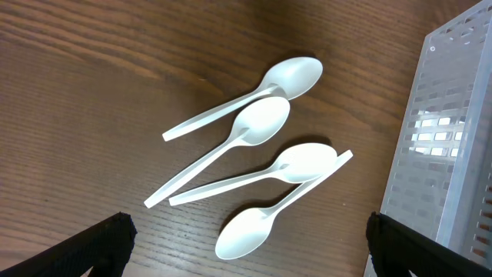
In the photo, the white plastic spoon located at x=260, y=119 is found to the right of the gripper.
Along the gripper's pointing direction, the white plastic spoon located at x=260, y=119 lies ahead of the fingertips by 16 cm.
